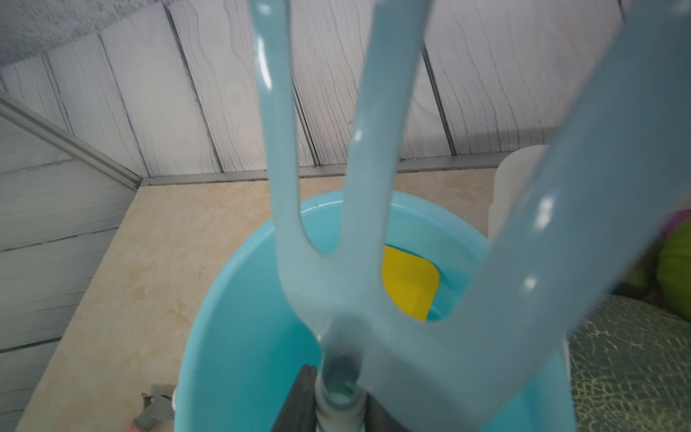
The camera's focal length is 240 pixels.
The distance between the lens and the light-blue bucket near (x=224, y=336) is 6.8 in.
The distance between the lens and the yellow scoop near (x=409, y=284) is 7.3 in.
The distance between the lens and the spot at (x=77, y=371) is 16.7 in.
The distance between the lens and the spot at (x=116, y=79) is 14.4 in.
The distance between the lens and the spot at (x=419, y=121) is 12.9 in.
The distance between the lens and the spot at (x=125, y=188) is 23.1 in.
